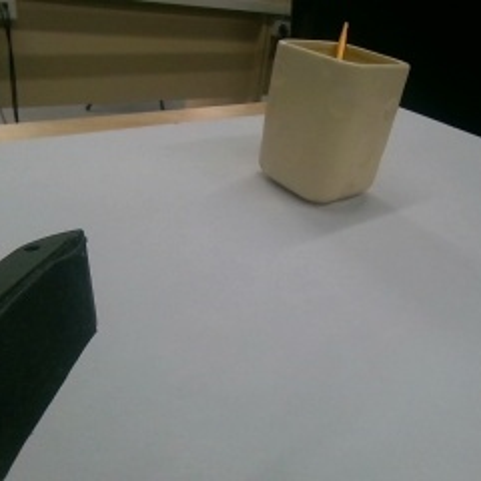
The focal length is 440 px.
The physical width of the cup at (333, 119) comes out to 9.9 cm.
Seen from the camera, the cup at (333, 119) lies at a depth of 31.0 cm.
